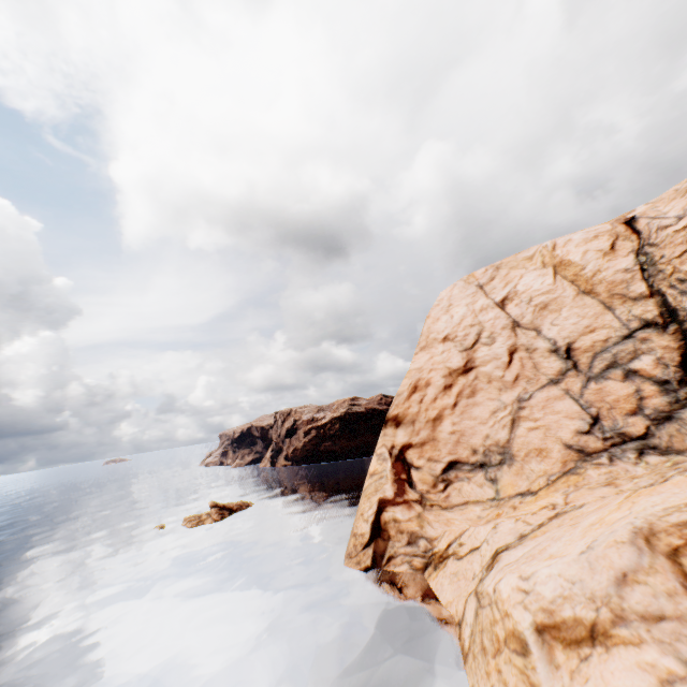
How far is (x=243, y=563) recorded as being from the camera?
1254 inches

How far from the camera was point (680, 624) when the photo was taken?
31.7 feet

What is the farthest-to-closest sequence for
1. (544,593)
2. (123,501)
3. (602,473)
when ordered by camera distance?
(123,501), (602,473), (544,593)

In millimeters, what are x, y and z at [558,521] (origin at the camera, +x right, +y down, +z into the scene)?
(12110, 9996, 19328)

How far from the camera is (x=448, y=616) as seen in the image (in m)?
19.7

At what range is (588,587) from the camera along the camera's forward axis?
38.1 ft

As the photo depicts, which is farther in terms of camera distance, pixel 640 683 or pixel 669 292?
pixel 669 292

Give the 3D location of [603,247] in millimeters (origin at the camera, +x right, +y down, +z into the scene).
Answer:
(23007, -8491, 30359)

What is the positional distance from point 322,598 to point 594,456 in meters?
22.2

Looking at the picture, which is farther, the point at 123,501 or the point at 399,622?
the point at 123,501

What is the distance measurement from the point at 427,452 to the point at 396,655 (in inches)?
796

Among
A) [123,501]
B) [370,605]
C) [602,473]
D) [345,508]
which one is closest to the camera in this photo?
[370,605]

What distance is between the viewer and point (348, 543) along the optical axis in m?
30.8

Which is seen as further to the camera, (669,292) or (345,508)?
(345,508)

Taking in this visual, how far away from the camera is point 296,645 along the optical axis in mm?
19156

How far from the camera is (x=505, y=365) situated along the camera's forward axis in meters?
35.2

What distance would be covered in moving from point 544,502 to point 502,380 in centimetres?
1324

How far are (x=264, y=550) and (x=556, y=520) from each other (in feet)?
88.5

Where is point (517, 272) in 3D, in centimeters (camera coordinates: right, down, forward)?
(2007, -822, 3953)

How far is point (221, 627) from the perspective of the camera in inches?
867

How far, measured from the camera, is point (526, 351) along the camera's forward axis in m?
34.3

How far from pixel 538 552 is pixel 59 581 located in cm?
4382

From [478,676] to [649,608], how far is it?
26.3 feet
